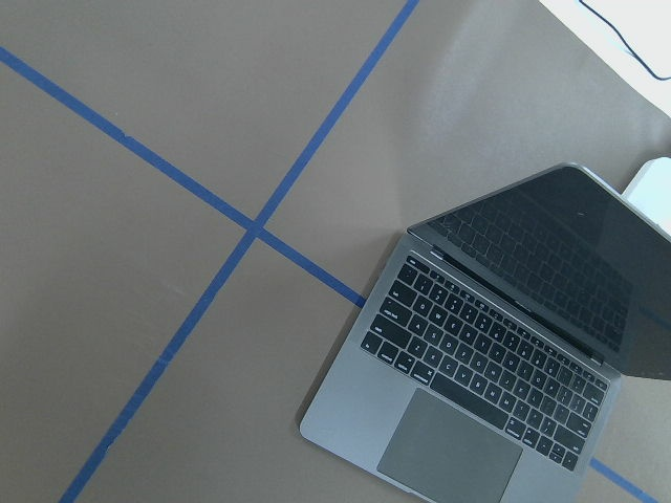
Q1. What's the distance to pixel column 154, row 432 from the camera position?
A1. About 16.1 in.

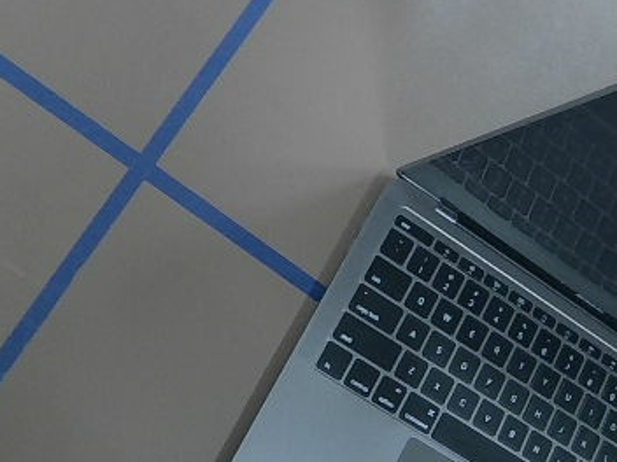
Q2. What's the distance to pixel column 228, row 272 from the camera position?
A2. About 17.7 in.

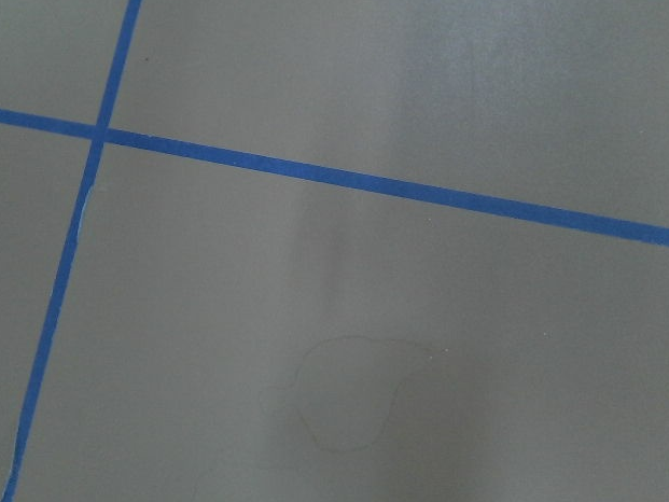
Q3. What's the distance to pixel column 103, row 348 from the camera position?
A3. About 12.9 in.

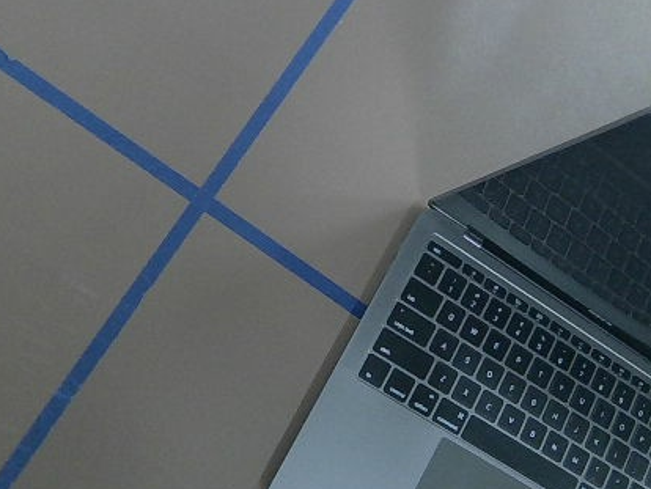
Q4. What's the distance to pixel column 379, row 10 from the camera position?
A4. About 19.0 in.

